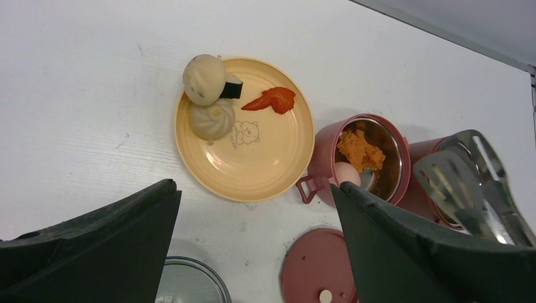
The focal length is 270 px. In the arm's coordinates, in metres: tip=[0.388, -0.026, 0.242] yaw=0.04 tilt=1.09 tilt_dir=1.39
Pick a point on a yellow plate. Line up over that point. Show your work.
Yellow plate: at (250, 166)
Going straight down, the gripper lands at: (196, 192)
Offset right in the picture ≈ 0.073 m
Offset up in the picture ≈ 0.038 m
Picture right, in the arm's axes = (cos(yaw), sin(yaw)) = (cos(0.04), sin(0.04)) = (0.999, 0.040)
Picture up, in the arm's axes = (-sin(yaw), cos(yaw)) = (-0.040, 0.999)
Move = offset right × picture right + offset up × picture up = 0.073 × (0.999, 0.040) + 0.038 × (-0.040, 0.999) = (0.071, 0.041) m
Target = tip + move = (0.388, -0.026) + (0.071, 0.041) = (0.459, 0.015) m
Distance to move = √(0.071² + 0.041²) = 0.082 m
Lined up to begin with (within 0.02 m)? 0.082 ≥ 0.02, so no
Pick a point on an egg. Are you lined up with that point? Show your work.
Egg: at (347, 173)
Going straight down, the gripper lands at: (196, 192)
Offset right in the picture ≈ 0.209 m
Offset up in the picture ≈ 0.031 m
Picture right, in the arm's axes = (cos(yaw), sin(yaw)) = (cos(0.04), sin(0.04)) = (0.999, 0.040)
Picture up, in the arm's axes = (-sin(yaw), cos(yaw)) = (-0.040, 0.999)
Move = offset right × picture right + offset up × picture up = 0.209 × (0.999, 0.040) + 0.031 × (-0.040, 0.999) = (0.208, 0.039) m
Target = tip + move = (0.388, -0.026) + (0.208, 0.039) = (0.596, 0.013) m
Distance to move = √(0.208² + 0.039²) = 0.212 m
Lined up (within 0.02 m)? 0.212 ≥ 0.02, so no
